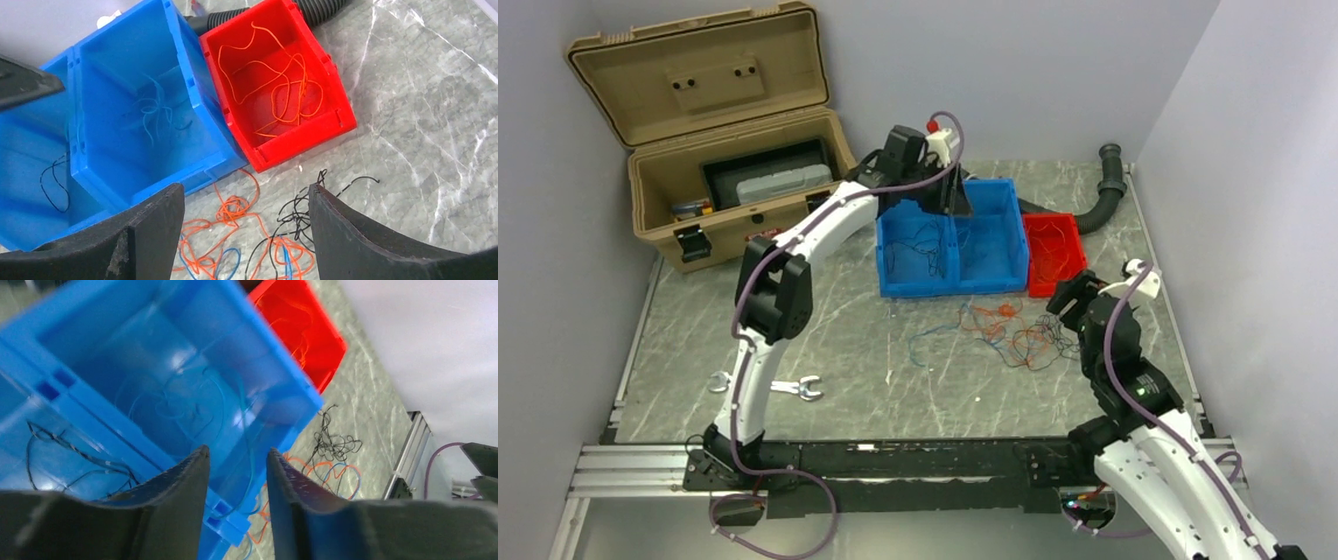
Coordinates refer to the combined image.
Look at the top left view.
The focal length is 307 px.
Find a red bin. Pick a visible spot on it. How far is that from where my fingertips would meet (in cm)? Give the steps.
Where the fingertips would meet: at (244, 191), depth: about 14.9 cm
Red bin: at (305, 143), depth: about 32.8 cm
Ahead = object depth - fingertip depth = 32.8 - 14.9 = 17.9 cm
Right of the fingertips: about 5.8 cm
Down from the fingertips: about -2.8 cm
Distance = sqrt(ahead^2 + right^2 + down^2) = sqrt(17.9^2 + 5.8^2 + (-2.8)^2) = 19.0 cm
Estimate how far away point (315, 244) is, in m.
0.128
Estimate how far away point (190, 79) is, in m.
0.312
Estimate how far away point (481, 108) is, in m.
0.310
